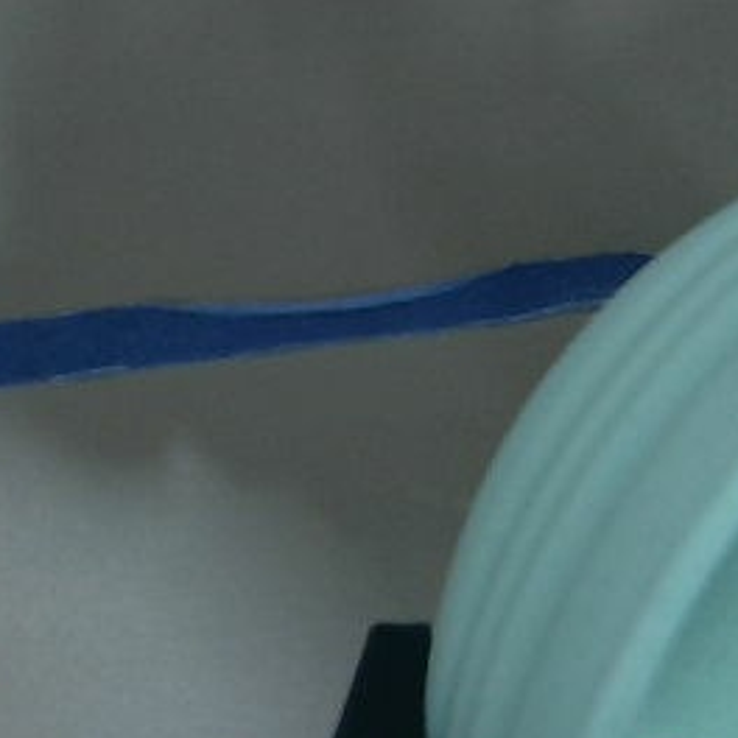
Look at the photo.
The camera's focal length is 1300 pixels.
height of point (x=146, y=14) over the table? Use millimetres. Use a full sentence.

Relative to the table, the height of point (x=146, y=14) is 0 millimetres.

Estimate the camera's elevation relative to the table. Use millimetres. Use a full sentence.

The camera is 190 millimetres above the table.

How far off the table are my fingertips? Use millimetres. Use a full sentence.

The tool tip's height over the table is 44 millimetres.

